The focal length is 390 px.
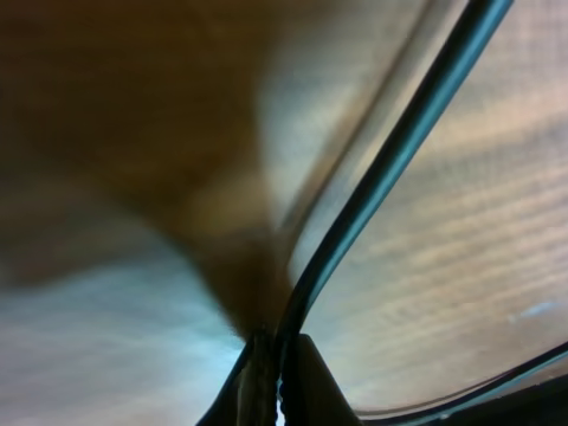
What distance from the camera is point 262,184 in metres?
0.06

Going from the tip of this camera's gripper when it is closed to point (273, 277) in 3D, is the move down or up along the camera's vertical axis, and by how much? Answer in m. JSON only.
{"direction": "up", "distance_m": 0.021}

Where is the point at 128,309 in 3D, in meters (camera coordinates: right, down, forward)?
(-0.030, 0.019, 0.075)

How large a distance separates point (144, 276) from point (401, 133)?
5.2cm

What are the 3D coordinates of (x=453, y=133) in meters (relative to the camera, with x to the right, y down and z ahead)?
(0.031, -0.014, 0.068)

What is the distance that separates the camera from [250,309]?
0.286ft

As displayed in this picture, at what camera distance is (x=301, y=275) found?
8.4cm

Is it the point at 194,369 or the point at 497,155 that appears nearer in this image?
the point at 497,155

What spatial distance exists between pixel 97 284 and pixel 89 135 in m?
0.03

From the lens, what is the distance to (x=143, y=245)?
66 mm

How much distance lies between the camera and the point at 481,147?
7.3 centimetres

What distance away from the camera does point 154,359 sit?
0.09 meters

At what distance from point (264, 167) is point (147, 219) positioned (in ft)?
0.07

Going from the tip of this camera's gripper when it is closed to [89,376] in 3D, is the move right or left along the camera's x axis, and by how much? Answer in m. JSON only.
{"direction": "left", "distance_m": 0.045}

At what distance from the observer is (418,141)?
6.6 cm

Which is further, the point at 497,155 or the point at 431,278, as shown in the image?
the point at 431,278

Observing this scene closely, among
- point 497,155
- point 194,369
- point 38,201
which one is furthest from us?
point 194,369

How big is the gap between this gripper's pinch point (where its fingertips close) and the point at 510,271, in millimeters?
70

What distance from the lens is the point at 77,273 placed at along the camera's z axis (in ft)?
0.21

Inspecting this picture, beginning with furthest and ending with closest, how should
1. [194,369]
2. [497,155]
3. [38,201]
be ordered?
1. [194,369]
2. [497,155]
3. [38,201]

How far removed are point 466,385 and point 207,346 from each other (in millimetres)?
146

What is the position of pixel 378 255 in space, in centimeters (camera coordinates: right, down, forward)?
(2.1, 1.0, 8.7)

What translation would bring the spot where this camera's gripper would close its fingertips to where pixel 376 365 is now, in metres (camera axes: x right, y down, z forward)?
(0.030, 0.018, 0.036)

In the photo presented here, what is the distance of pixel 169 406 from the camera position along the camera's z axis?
108 millimetres

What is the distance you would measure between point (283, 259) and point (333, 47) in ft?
0.14

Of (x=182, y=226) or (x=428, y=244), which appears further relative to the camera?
(x=428, y=244)
